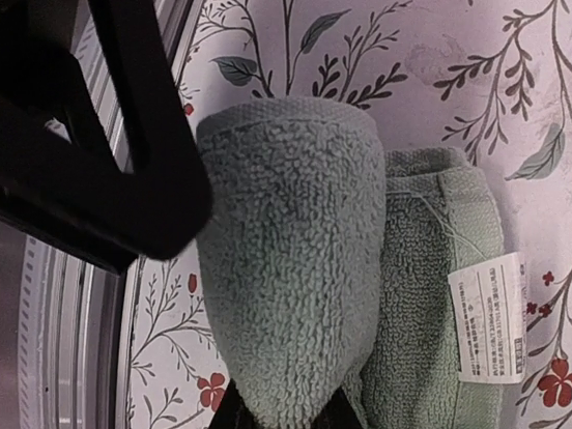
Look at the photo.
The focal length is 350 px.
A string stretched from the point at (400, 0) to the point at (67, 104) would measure 135 millimeters.
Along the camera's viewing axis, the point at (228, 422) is 66 millimeters out.
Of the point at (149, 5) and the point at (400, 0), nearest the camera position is the point at (149, 5).
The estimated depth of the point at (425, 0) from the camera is 118 millimeters.
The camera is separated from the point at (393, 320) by 96 millimeters.
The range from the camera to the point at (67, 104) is 101 millimeters.
